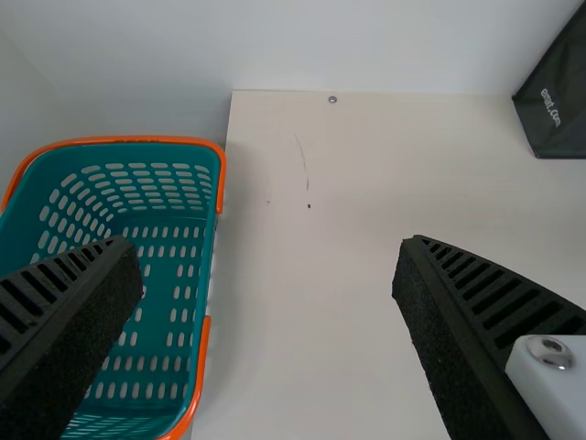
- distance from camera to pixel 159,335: 0.545 m
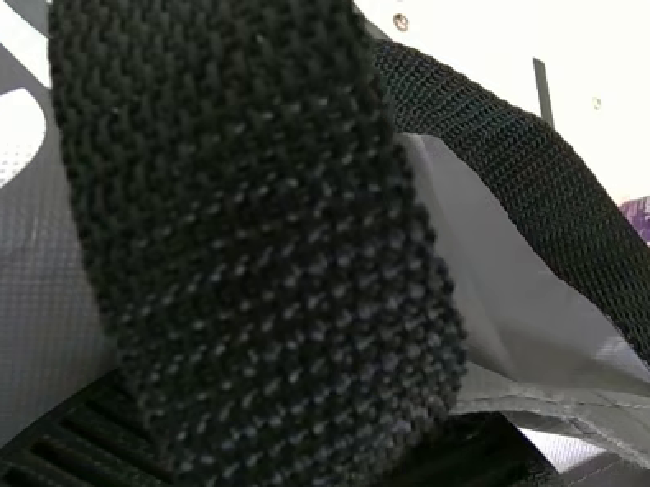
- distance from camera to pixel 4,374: 0.261 m
